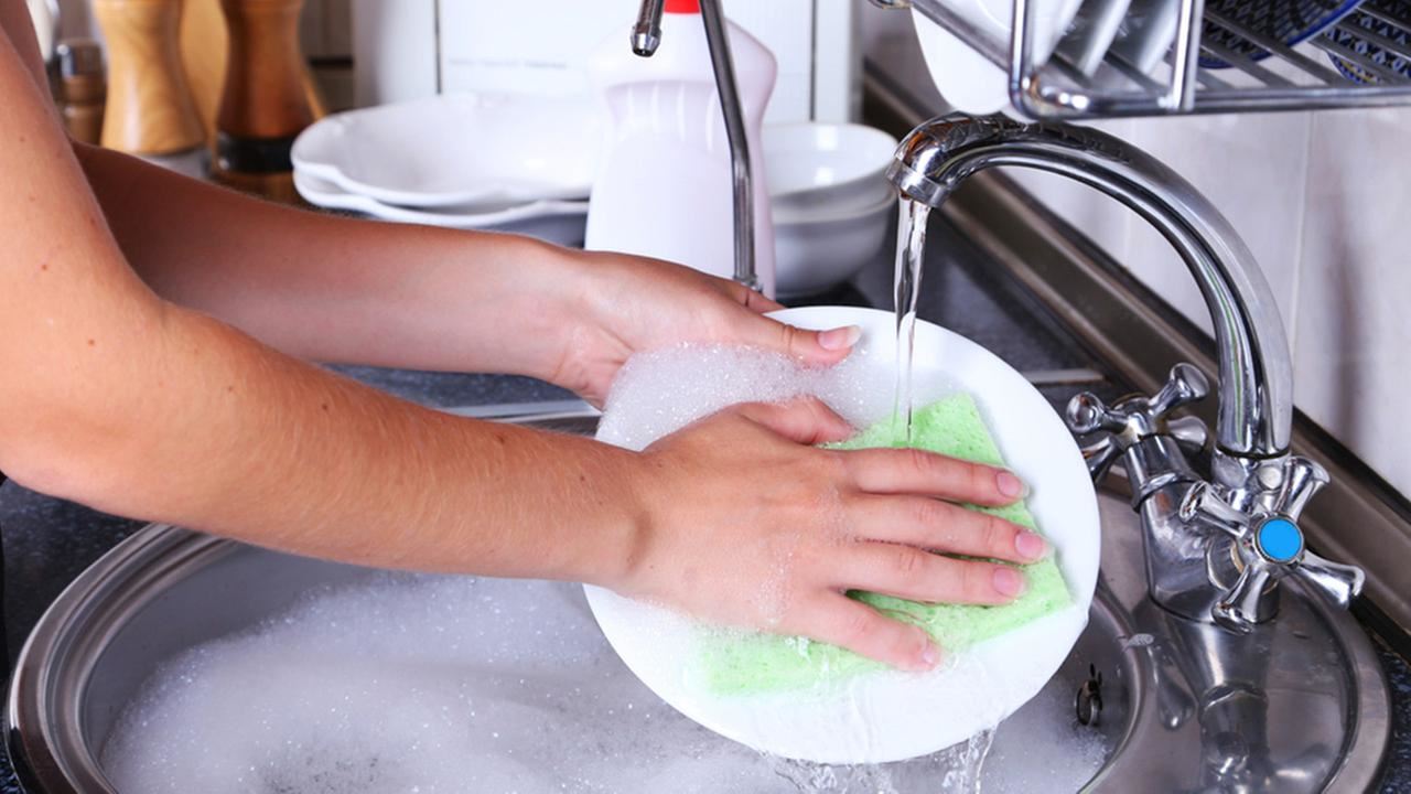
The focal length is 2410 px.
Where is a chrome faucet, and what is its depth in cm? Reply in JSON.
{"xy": [1256, 383], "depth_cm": 100.0}
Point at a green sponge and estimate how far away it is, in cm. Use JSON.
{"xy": [935, 618], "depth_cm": 98.2}
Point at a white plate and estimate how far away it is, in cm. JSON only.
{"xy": [891, 693], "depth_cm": 96.4}
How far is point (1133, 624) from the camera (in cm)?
107.3
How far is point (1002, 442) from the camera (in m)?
1.040
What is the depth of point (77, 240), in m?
0.805
